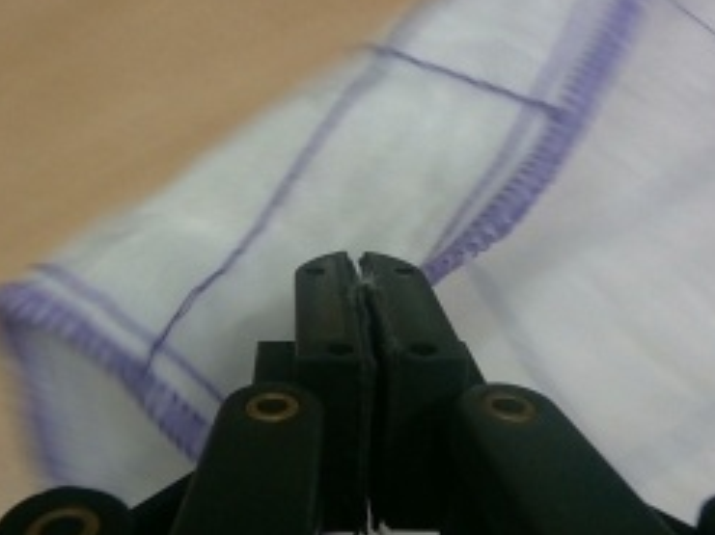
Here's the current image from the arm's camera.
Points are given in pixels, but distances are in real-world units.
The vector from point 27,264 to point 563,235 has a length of 5 inches.
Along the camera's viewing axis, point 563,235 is 6 inches out.
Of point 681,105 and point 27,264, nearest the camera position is point 27,264.
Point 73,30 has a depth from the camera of 7 inches.
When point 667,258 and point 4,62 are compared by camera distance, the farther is point 4,62.
